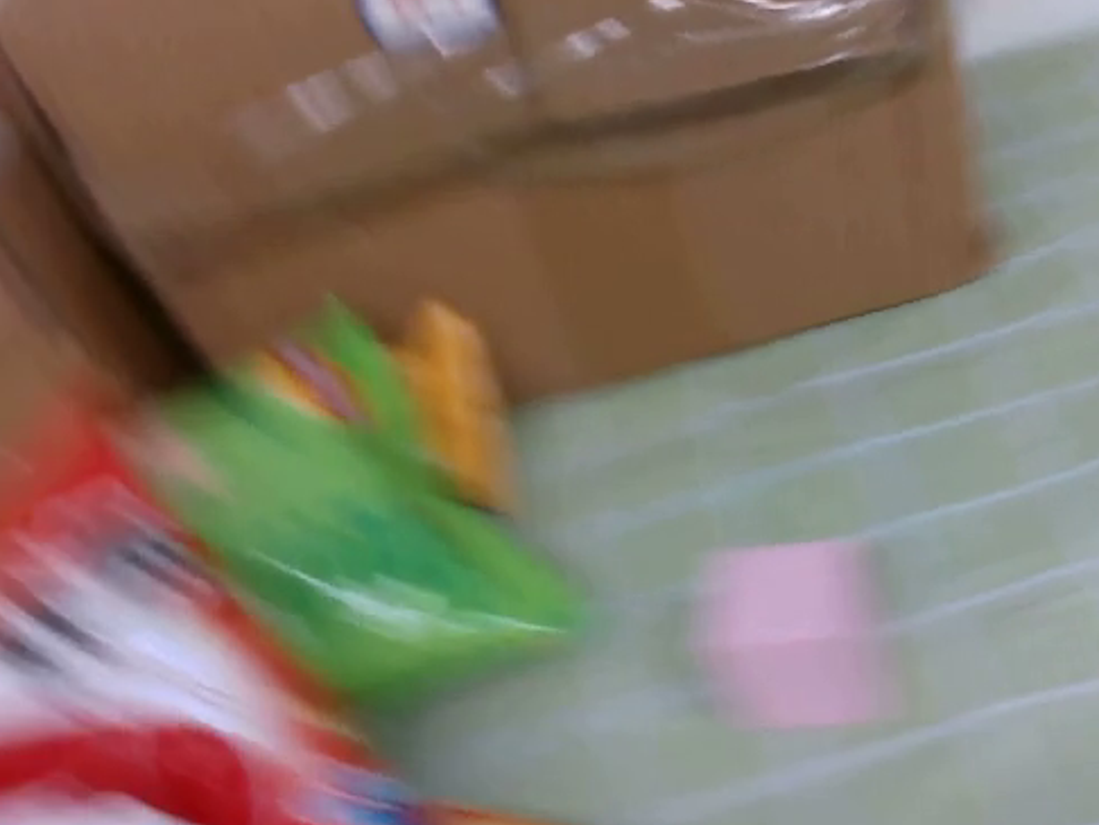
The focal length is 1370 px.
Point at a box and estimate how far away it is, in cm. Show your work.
Position in the image: (647, 172)
Endpoints: (75, 181), (975, 181)
Size in the image = 975 − 75 = 900 px
Physical size ≈ 29.6 cm
Distance = focal length × physical size / size in the image = 1370 × 29.6 / 900 = 45.1 cm
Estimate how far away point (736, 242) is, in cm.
48.1
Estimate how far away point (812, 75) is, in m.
0.433
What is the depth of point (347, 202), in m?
0.449
